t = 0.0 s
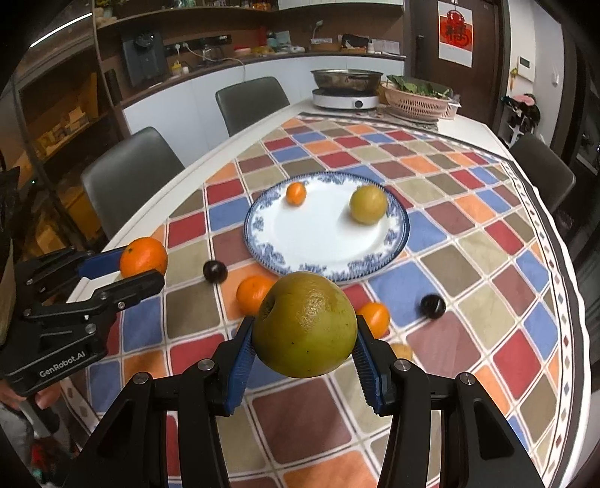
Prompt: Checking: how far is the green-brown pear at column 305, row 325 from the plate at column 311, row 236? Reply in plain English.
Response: Roughly 21.2 centimetres in a straight line.

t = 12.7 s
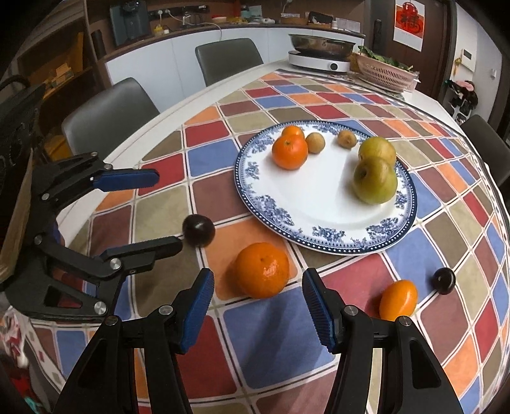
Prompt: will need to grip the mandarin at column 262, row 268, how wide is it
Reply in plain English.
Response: Around 3.9 centimetres across.

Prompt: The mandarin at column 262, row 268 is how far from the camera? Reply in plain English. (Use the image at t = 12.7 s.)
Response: Around 12.3 centimetres.

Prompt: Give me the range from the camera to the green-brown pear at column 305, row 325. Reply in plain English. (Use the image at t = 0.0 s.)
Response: Roughly 8.4 centimetres from the viewpoint.

